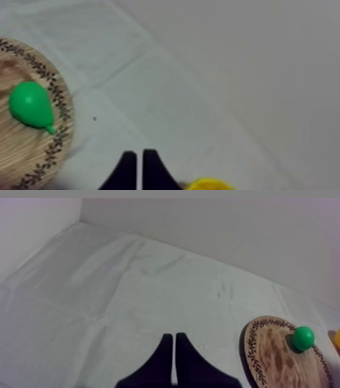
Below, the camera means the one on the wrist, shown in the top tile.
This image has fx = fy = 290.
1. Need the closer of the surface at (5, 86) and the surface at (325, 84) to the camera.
the surface at (5, 86)
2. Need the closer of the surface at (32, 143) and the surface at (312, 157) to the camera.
the surface at (32, 143)
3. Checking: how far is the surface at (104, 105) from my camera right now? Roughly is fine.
49 centimetres
